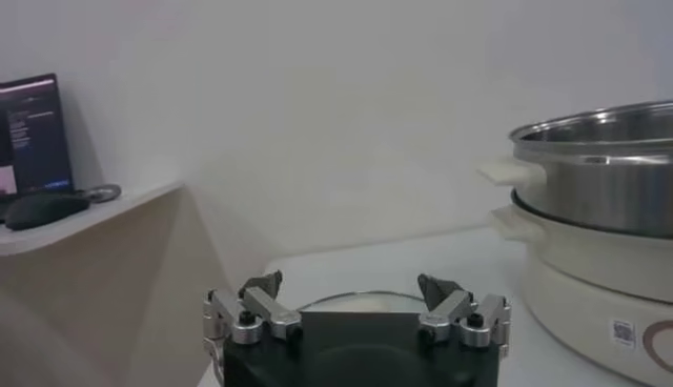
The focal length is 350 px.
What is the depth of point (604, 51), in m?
0.627
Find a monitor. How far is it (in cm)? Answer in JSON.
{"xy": [36, 170], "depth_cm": 72.1}
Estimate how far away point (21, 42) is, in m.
0.728
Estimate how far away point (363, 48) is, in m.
0.669
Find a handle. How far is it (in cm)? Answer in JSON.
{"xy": [515, 227], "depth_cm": 36.4}
